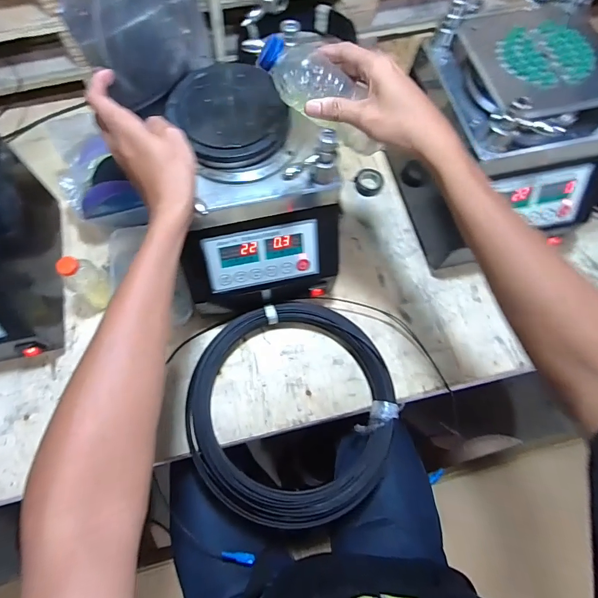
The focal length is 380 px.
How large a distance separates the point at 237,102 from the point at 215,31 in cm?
44.7

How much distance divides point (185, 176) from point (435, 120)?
0.775ft

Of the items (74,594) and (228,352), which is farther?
(228,352)

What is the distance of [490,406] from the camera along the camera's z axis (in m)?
1.343

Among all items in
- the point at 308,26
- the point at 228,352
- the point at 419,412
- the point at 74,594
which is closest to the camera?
the point at 74,594

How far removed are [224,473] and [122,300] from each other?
1.119 feet

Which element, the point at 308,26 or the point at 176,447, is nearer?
the point at 176,447

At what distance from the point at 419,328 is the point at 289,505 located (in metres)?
0.339

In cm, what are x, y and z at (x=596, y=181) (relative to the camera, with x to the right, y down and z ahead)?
(42.0, -16.9, 57.2)

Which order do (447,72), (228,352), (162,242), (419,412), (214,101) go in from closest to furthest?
(162,242), (214,101), (447,72), (228,352), (419,412)

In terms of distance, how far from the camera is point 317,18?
875 mm

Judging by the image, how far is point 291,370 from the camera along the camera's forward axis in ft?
2.043

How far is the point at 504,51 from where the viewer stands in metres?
0.491

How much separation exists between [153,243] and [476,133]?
0.416 metres

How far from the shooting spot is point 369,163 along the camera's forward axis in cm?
75.1

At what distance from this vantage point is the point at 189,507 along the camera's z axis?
628mm

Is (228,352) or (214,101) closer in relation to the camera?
(214,101)

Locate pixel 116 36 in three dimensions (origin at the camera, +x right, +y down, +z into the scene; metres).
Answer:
(-0.193, -0.277, 0.378)

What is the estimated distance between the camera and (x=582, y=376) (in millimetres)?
325

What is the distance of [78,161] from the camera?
625mm

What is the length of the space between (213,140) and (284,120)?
0.091m

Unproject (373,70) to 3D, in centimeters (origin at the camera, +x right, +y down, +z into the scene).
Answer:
(6.9, -21.6, 35.7)

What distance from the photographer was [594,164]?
1.794 ft
